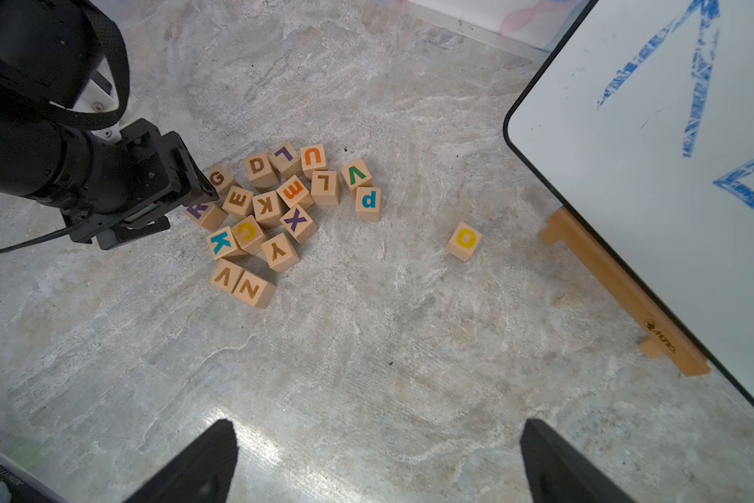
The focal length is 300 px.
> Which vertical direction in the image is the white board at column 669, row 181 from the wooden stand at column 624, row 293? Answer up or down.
Up.
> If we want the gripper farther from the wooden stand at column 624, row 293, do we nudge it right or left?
Left.
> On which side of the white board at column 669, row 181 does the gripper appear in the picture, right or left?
Left.
